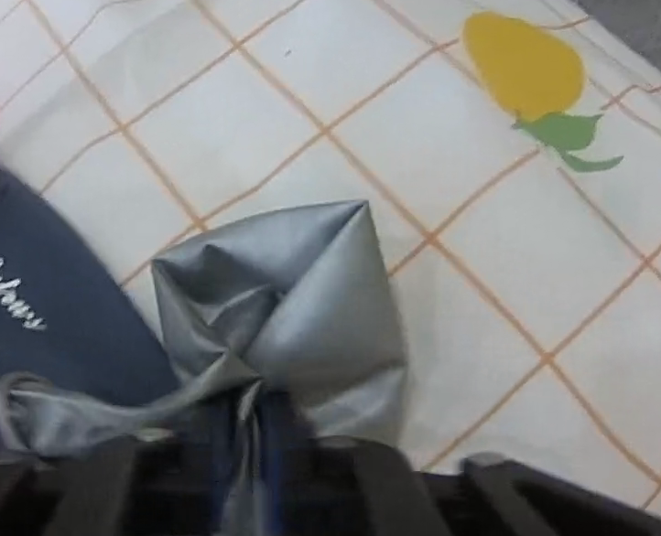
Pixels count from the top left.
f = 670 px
Determine whether the spot at x=460, y=383 or the spot at x=555, y=136 is closer to the camera.
Answer:
spot at x=460, y=383
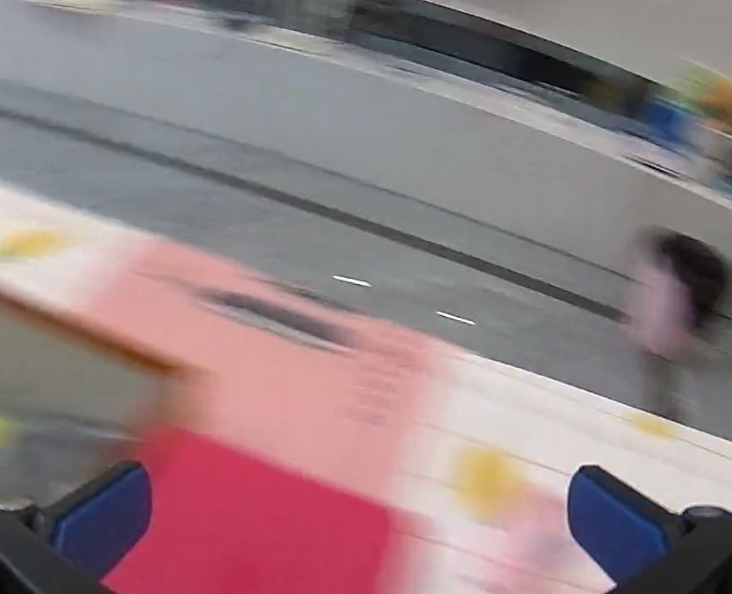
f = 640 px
Determine whether the spot at x=400, y=106 or the spot at x=369, y=559 is closer to the camera.
Answer:
spot at x=369, y=559
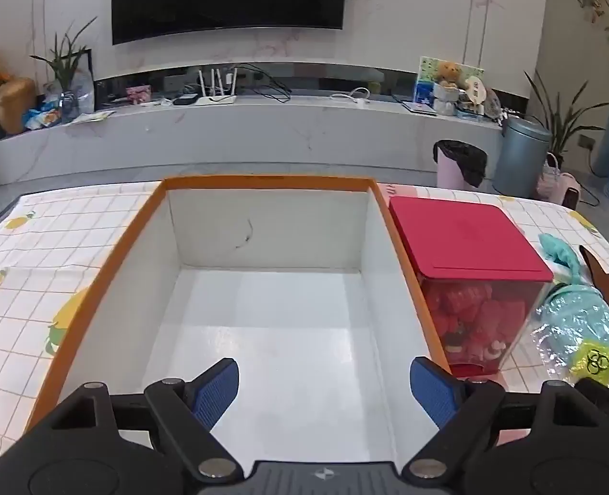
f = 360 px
Determine whether the spot at x=393, y=260 or the spot at x=276, y=99 is closer to the camera.
Answer:
spot at x=393, y=260
